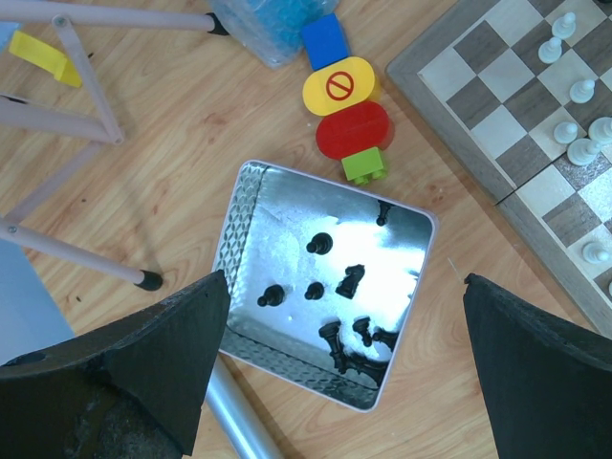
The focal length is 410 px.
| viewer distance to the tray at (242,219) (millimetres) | 394 |
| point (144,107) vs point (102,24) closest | point (102,24) |
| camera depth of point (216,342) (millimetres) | 140 |
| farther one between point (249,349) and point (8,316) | point (8,316) |
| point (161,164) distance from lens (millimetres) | 445 |
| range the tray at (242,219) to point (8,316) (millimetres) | 318 |
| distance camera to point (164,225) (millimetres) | 447 |
